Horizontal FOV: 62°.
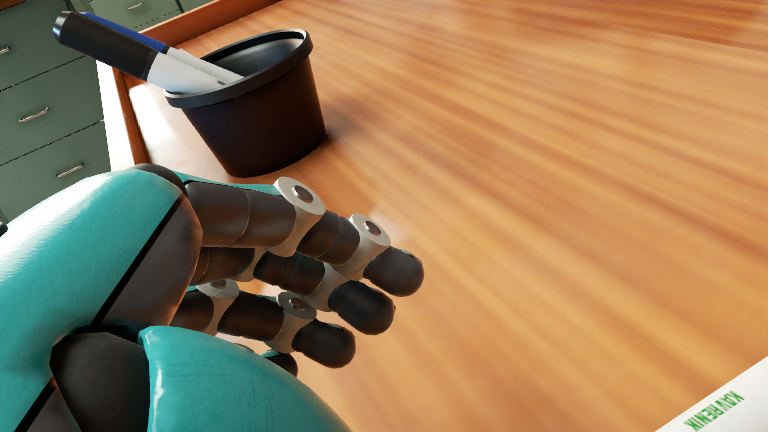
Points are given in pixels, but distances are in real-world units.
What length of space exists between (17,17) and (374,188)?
2.391m

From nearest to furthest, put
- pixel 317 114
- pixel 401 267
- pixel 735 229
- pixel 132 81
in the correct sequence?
pixel 401 267 → pixel 735 229 → pixel 317 114 → pixel 132 81

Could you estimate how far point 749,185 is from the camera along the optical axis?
22.1 centimetres

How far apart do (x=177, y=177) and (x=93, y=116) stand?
2606mm

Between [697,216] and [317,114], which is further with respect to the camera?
[317,114]

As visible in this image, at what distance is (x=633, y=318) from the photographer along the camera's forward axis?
0.617 ft

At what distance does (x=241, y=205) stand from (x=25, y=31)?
100.63 inches

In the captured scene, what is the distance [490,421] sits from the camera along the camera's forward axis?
0.174 meters

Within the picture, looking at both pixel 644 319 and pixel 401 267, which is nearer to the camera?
pixel 401 267

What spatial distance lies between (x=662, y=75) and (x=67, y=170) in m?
2.554

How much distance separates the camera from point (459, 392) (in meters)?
0.185

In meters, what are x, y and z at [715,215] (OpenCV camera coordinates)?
(0.111, 0.000, 0.214)

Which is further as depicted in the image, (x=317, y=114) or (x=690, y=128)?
(x=317, y=114)

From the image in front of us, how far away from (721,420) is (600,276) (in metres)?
0.076

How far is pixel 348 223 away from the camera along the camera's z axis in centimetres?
11.8

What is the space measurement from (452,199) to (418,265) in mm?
150

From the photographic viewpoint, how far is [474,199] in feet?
0.880

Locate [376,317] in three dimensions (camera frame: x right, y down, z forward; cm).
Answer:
(-0.2, 2.0, 12.8)

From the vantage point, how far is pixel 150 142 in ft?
1.528

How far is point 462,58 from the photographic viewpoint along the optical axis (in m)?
0.411

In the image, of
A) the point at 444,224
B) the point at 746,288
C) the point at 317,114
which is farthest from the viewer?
the point at 317,114

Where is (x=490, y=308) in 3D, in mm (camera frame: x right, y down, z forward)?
(35, 30, 210)

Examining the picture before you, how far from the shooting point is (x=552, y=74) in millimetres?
348
